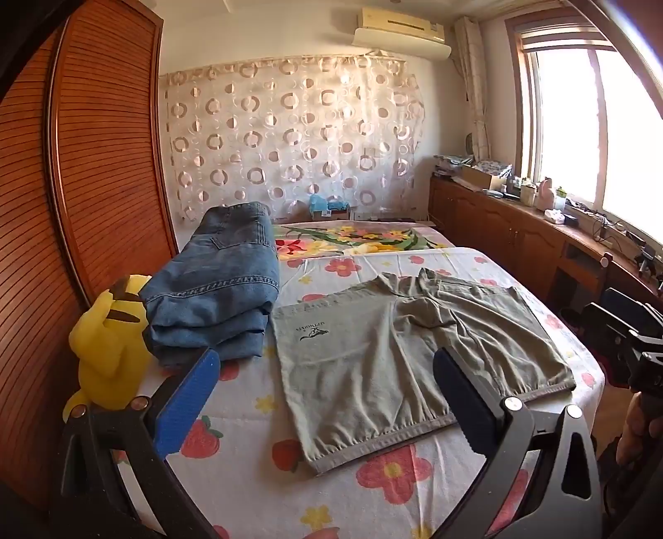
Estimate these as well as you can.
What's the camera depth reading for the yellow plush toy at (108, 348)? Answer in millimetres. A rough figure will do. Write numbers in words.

three hundred sixty-four millimetres

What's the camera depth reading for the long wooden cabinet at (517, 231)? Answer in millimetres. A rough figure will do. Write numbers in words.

one thousand one hundred forty-four millimetres

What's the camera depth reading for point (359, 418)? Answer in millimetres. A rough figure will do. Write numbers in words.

two hundred seven millimetres

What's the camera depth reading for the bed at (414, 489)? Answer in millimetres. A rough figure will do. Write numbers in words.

one hundred forty-eight millimetres

